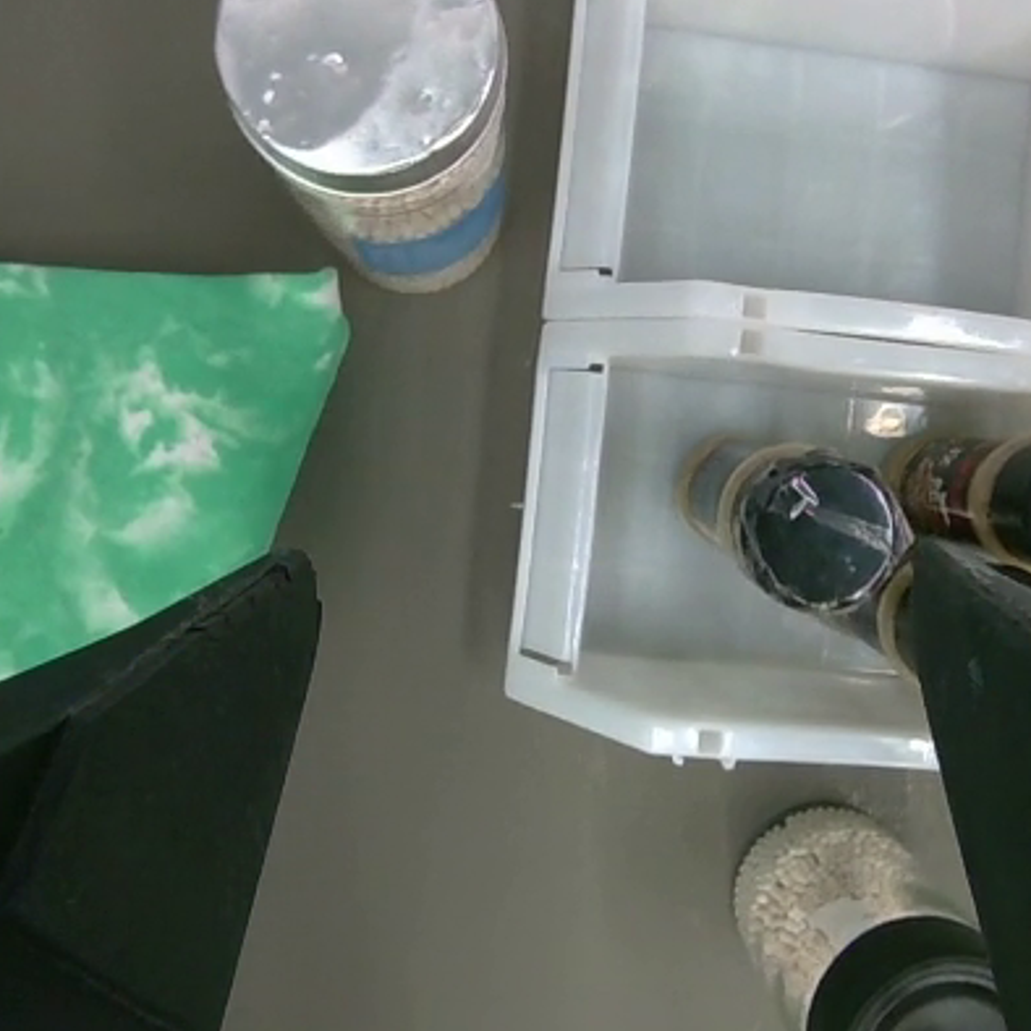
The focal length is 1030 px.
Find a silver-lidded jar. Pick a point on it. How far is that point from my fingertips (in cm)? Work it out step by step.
Where the fingertips would meet: pixel (608, 573), depth ≈ 14.9 cm
Silver-lidded jar: pixel (359, 22), depth ≈ 20.1 cm
Forward = object depth − fingertip depth = 20.1 − 14.9 = 5.2 cm
Right of the fingertips ≈ -4.9 cm
Down from the fingertips ≈ -10.2 cm
Straight-line distance = √(forward² + right² + down²) = √(5.2² + (-4.9)² + (-10.2)²) = 12.5 cm
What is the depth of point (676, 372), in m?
0.340
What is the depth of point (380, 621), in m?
0.347
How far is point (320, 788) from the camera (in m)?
0.344
